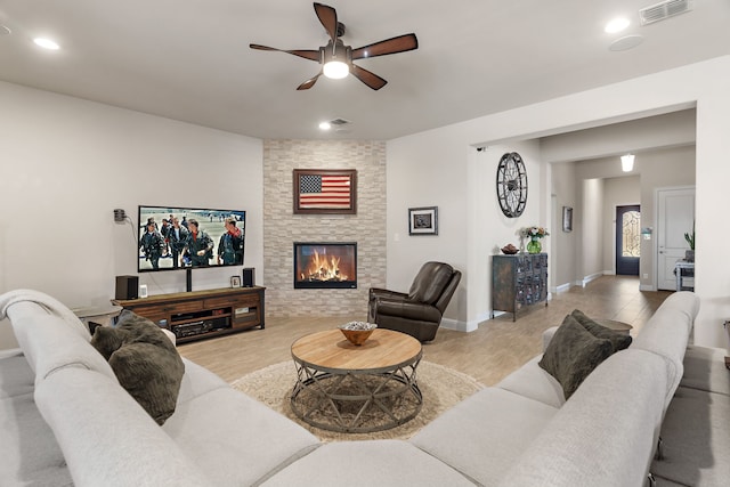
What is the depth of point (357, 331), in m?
2.57
